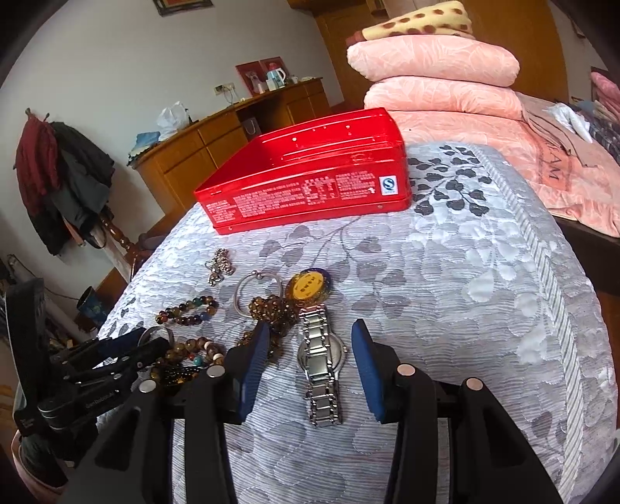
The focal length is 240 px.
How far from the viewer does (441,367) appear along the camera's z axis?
0.113 metres

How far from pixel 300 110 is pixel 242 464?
8.643 ft

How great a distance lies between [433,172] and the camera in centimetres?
25.9

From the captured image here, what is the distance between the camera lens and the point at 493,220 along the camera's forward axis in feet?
0.568

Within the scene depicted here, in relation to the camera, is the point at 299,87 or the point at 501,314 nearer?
the point at 501,314

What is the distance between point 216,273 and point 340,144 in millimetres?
314

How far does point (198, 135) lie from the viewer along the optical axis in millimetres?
1370

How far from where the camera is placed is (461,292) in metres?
0.141

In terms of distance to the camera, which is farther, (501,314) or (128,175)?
(128,175)

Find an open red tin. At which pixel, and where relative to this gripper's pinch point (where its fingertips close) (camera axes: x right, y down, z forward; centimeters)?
(310, 186), offset (-0.1, -11.3, 9.6)

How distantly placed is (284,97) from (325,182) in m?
2.278

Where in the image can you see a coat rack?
(58, 174)

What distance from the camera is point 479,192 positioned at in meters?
0.206

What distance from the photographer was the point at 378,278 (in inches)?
6.88

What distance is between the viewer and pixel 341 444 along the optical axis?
101 millimetres

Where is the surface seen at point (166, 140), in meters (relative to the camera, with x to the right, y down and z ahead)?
(-0.934, -0.803, 1.191)

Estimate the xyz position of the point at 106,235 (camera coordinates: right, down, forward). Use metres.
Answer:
(-1.344, -0.188, 1.141)

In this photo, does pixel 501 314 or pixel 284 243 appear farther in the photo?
pixel 284 243

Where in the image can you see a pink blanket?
(542, 154)

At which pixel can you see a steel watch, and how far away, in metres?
(322,361), 0.136 metres

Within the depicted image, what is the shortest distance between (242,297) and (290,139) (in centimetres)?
32.9
